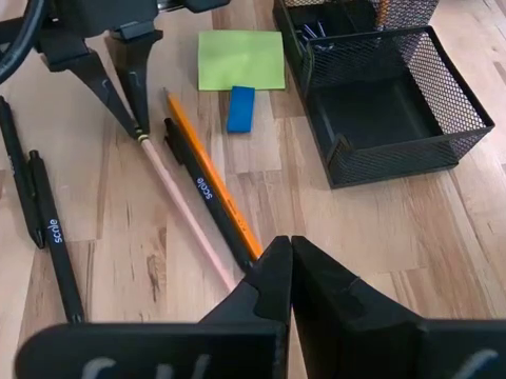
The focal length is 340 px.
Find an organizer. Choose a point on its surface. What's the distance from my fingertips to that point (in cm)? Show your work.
Where the fingertips would meet: at (295, 249), depth ≈ 10.9 cm
Organizer: at (387, 88), depth ≈ 30.6 cm
Forward = object depth - fingertip depth = 30.6 - 10.9 = 19.7 cm
Right of the fingertips ≈ 10.2 cm
Down from the fingertips ≈ -11.0 cm
Total distance = sqrt(forward^2 + right^2 + down^2) = sqrt(19.7^2 + 10.2^2 + (-11.0)^2) = 24.8 cm
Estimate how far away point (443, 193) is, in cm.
26.1
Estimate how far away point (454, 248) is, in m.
0.24
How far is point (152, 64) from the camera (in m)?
0.31
